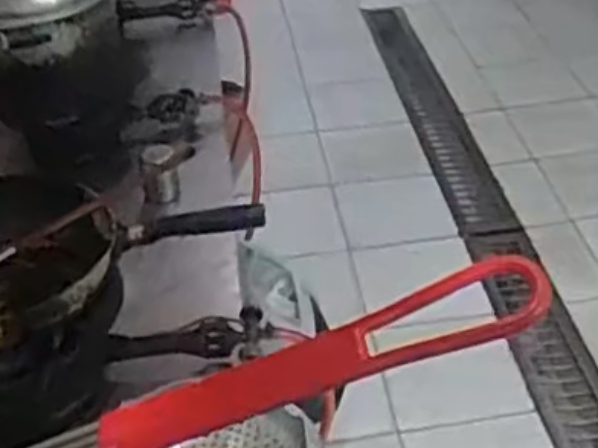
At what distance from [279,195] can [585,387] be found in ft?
3.193

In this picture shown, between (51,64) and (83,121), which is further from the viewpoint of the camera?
(83,121)

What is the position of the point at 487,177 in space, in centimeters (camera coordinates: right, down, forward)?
(54.6, -13.5, 261.1)

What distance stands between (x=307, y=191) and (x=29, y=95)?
116.7cm

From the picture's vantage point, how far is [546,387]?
193.2cm

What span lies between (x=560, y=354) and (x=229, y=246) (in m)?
1.023

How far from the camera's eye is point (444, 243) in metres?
2.404

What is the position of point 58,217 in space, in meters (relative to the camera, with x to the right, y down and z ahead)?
(-0.314, -0.010, 1.215)

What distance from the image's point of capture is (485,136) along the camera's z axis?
2.803m

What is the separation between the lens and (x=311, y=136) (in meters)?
2.764

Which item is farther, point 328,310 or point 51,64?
point 328,310

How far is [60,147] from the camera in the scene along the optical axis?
157.6cm

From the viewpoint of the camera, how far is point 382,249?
2348 millimetres

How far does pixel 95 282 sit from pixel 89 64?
0.484m

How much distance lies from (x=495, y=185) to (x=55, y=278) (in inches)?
67.73

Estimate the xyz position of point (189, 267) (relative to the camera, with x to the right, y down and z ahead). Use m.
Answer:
(-0.155, 0.061, 1.320)

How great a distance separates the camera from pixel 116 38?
1.435 m

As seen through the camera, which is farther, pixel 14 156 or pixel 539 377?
pixel 539 377

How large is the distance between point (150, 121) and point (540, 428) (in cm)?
98.0

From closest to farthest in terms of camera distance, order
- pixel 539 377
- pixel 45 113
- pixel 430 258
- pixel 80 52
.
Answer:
pixel 80 52 → pixel 45 113 → pixel 539 377 → pixel 430 258

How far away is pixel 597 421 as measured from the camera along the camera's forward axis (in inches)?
74.09

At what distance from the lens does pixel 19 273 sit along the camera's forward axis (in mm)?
1113

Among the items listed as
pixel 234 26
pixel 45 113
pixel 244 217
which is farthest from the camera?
pixel 234 26
